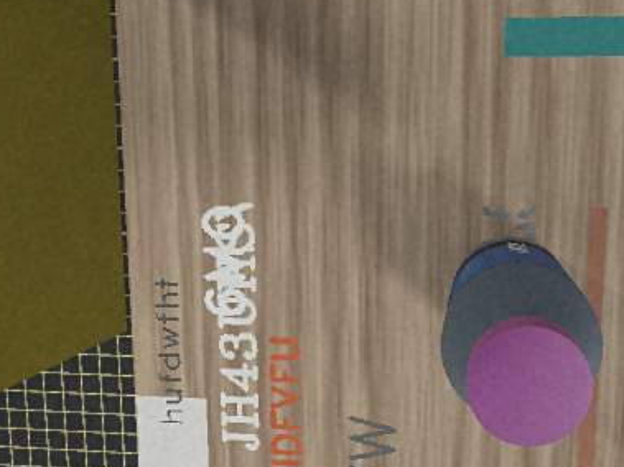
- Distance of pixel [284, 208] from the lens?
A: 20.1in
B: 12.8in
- B
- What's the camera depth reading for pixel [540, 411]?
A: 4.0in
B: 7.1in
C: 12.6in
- B
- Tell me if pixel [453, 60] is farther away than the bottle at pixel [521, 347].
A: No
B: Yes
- B
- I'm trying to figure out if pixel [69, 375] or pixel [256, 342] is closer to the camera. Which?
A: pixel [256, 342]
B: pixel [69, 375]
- A
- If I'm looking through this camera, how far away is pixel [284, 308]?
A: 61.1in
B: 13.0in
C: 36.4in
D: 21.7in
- B
